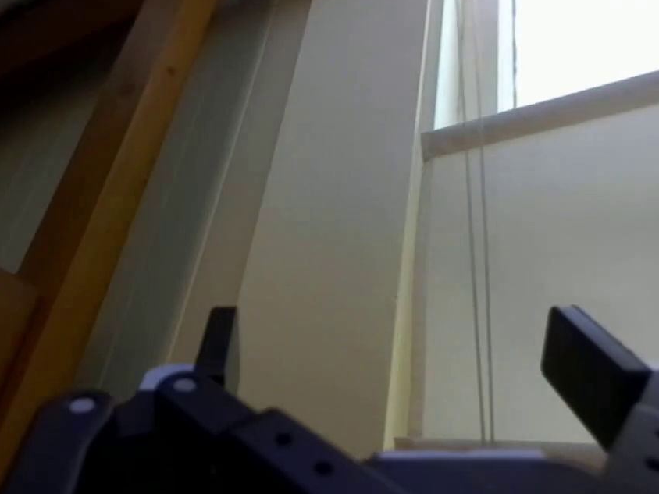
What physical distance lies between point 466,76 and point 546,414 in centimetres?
35.9

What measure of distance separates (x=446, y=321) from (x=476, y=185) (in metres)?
0.101

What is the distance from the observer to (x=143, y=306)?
543 mm

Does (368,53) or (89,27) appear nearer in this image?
(368,53)

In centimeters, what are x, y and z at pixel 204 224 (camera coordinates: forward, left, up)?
(56.1, 12.5, 2.2)

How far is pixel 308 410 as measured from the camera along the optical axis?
0.372 m

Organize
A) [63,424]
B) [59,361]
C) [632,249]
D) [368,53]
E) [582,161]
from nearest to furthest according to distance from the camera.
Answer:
[63,424] → [632,249] → [582,161] → [59,361] → [368,53]

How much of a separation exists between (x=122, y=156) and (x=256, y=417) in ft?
1.486

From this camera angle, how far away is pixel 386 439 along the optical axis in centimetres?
33.5

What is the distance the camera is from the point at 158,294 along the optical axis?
54.0cm

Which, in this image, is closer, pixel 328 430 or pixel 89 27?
pixel 328 430

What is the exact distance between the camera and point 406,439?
33.7cm

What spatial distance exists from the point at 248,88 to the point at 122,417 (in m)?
0.589

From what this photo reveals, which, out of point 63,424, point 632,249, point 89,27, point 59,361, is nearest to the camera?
point 63,424

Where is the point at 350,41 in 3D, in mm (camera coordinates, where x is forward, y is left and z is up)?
(582, -20, 206)

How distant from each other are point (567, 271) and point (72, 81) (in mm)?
861

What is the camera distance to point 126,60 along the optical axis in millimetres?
588

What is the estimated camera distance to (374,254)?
1.372ft

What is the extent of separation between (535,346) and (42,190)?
689 millimetres

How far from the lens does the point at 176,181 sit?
630mm

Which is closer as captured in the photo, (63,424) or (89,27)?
(63,424)

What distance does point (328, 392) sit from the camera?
372 millimetres

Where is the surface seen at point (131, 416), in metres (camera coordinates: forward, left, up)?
(0.110, 0.039, -0.034)
